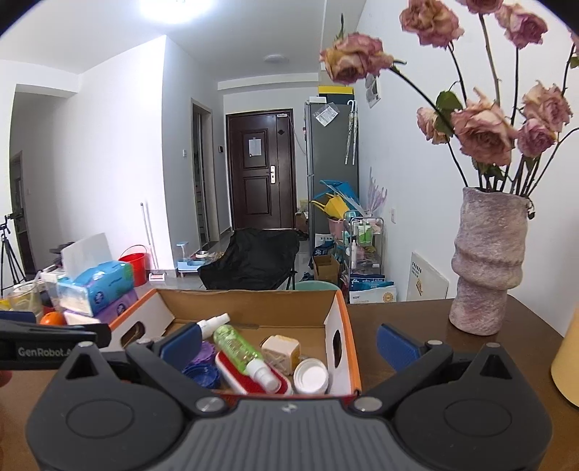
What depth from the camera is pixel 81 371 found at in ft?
0.20

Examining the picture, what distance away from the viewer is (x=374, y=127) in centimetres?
187.4

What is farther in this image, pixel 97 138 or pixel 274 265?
pixel 97 138

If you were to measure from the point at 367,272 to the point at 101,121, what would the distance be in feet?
10.22

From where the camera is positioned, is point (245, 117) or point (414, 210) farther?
point (245, 117)

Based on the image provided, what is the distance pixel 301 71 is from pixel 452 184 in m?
3.69

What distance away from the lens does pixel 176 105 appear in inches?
95.69

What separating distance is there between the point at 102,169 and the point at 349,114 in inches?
107.96

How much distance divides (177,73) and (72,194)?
1.91 meters

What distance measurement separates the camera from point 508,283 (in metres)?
0.31

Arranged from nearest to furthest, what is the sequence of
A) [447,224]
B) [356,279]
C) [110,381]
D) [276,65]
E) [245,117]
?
[110,381] → [447,224] → [356,279] → [276,65] → [245,117]

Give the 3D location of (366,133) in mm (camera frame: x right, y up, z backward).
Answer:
(682, 1167, -2185)

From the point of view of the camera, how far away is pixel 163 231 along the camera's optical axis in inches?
98.96

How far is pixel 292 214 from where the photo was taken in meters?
4.51

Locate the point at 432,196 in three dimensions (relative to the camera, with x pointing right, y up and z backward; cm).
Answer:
(62.9, 28.9, -105.2)

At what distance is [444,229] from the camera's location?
96.3 cm

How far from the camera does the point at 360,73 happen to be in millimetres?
216

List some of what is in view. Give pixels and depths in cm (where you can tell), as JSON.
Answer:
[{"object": "green bottle", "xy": [237, 342], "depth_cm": 30.1}, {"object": "orange-edged cardboard box", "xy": [338, 319]}, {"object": "white cap", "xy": [311, 377], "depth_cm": 28.7}, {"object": "cream cube", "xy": [281, 350], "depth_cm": 31.9}]
